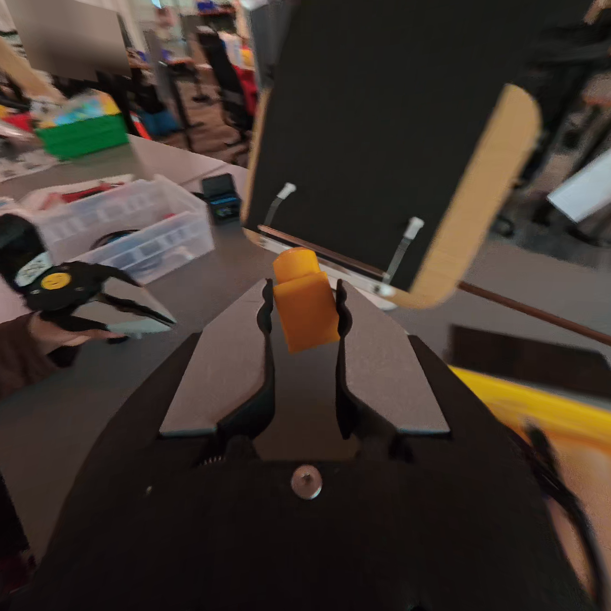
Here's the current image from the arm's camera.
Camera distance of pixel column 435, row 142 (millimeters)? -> About 275 millimetres.
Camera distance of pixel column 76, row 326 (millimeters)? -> About 286 millimetres.
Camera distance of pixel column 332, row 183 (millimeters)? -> About 340 millimetres.
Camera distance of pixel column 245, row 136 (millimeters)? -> About 3405 millimetres.
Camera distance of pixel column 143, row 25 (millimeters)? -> About 1319 millimetres.
